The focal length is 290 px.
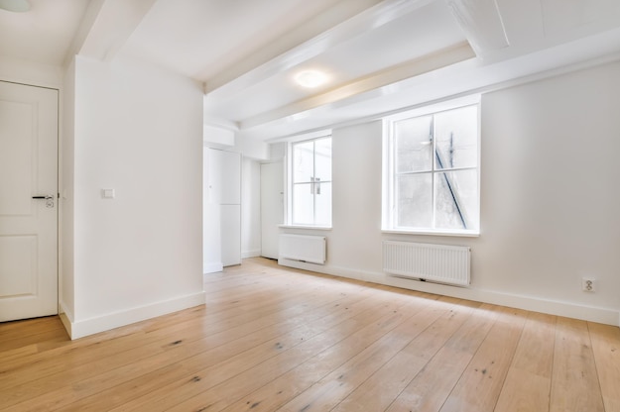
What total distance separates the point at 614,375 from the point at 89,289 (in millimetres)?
3991

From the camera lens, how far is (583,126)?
2844mm

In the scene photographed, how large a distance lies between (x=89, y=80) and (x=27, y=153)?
1060mm

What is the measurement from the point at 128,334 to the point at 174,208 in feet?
4.03

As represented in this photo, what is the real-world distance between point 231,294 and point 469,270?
2910 millimetres

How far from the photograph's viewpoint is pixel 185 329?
2651mm

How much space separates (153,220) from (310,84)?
89.9 inches

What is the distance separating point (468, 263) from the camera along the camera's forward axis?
11.4ft

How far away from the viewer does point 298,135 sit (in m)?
5.42

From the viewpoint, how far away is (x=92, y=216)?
8.55 feet

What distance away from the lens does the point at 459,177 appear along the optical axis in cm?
376

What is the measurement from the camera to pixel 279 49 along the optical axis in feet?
8.11

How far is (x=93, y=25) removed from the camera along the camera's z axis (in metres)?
2.08

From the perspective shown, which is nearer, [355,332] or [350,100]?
[355,332]

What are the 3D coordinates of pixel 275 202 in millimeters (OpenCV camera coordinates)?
(-742, -77, 6278)

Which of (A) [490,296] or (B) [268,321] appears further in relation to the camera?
(A) [490,296]

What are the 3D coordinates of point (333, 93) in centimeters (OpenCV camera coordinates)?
(30, -140, 365)

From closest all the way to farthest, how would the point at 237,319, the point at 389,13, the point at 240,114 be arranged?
the point at 389,13, the point at 237,319, the point at 240,114

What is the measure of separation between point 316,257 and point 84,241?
3.30 metres

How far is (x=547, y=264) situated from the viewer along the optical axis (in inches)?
119

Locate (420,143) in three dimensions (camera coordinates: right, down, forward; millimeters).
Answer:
(1554, -891, 4144)

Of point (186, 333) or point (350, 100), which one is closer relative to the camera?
point (186, 333)

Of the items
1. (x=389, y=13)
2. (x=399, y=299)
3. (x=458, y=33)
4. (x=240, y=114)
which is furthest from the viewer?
(x=240, y=114)
